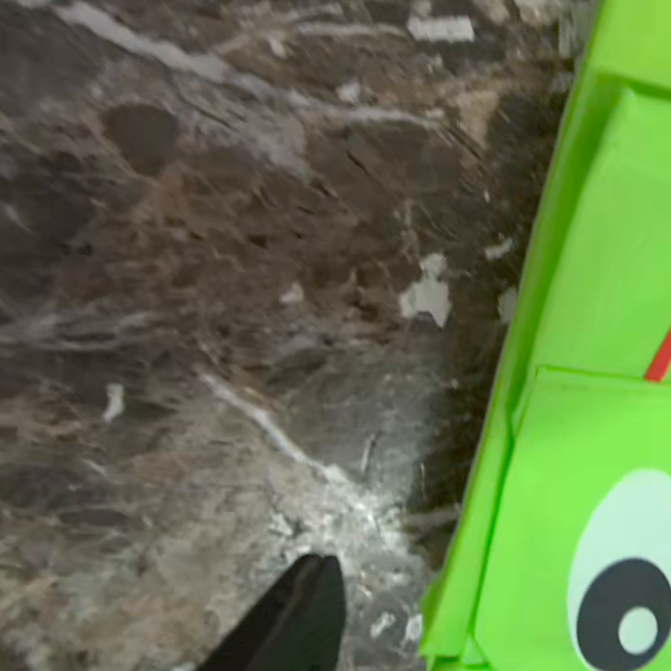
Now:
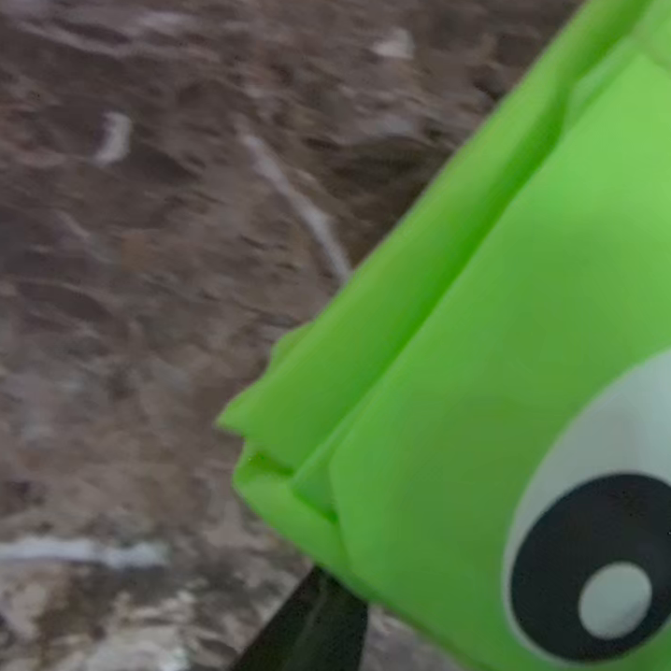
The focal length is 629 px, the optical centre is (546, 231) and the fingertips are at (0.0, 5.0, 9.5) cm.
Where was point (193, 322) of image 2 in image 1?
[188, 506]
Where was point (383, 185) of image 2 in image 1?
[301, 381]
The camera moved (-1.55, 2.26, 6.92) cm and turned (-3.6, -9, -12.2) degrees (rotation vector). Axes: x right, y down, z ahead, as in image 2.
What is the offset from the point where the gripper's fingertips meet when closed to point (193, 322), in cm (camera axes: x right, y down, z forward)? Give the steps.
Match in image 1: (188, 506)
Lens distortion: small
With the camera's turn undone = (188, 506) rotated by (3.6, 9, 12.2) degrees = (274, 378)
Parallax in x = 274 - 193 = 81 px
Pixels from centre = 274 - 546 = -272 px
Depth = (focal length × move right - pixels from centre × move ahead) / parallax = (629 × (-1.55) - (-272) × 6.92) / 81 = (-974.95 - (-1882.24)) / 81 = 907.29 / 81 = 11.2 cm
Right of the camera = (x - centre x) × depth / focal length = (193 - 546) × 11.2 / 629 = -6.3 cm
Down from the camera = (y - centre y) × depth / focal length = (322 - 231) × 11.2 / 629 = 1.6 cm
From the fingertips = (right, down, depth) - fingertips = (-6.3, 1.6, 11.2) - (0.0, 5.0, 9.5) = (-6.3, -3.4, 1.7) cm
Between the fingers? no
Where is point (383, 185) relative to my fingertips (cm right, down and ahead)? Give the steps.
Match in image 1: (301, 381)
Lens distortion: small, but non-square pixels can throw off triangulation
Depth ≈ 10.9 cm
Right of the camera = (x - centre x) × depth / focal length = (383 - 546) × 10.9 / 629 = -2.8 cm
Down from the camera = (y - centre y) × depth / focal length = (185 - 231) × 10.9 / 629 = -0.8 cm
From the fingertips = (right, down, depth) - fingertips = (-2.8, -0.8, 10.9) - (0.0, 5.0, 9.5) = (-2.8, -5.8, 1.4) cm
Between the fingers? no
